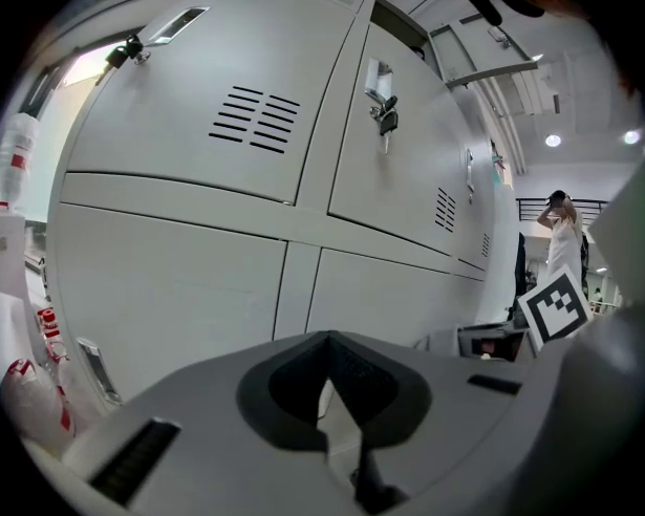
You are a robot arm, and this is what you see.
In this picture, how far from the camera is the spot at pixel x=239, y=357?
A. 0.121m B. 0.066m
B
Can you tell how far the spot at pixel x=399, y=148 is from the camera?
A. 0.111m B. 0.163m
B
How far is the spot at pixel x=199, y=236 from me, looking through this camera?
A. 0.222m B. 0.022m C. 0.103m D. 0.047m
C
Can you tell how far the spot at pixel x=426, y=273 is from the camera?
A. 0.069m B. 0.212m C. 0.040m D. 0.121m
B
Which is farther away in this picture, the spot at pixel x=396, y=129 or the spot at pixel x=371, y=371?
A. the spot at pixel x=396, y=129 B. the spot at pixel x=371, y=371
A
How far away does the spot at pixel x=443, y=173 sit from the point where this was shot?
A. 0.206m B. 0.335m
A
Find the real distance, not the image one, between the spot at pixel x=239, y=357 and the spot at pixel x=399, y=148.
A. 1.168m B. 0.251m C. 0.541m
B
